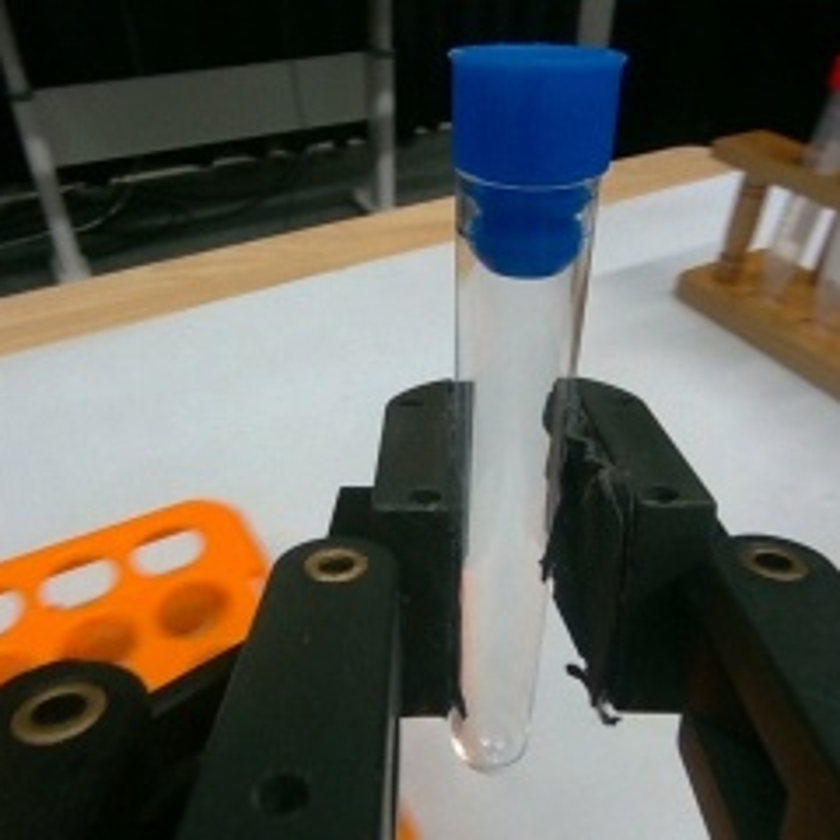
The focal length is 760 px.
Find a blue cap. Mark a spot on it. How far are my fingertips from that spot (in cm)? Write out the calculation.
Where the fingertips would meet: pixel (502, 472), depth ~ 11.4 cm
Blue cap: pixel (533, 89), depth ~ 5.6 cm
Ahead = object depth - fingertip depth = 5.6 - 11.4 = -5.8 cm
Right of the fingertips ~ -0.2 cm
Down from the fingertips ~ -3.2 cm
Straight-line distance = sqrt(ahead**2 + right**2 + down**2) = sqrt((-5.8)**2 + (-0.2)**2 + (-3.2)**2) = 6.6 cm
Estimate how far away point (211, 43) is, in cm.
178.7
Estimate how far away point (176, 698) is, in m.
0.069
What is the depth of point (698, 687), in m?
0.076
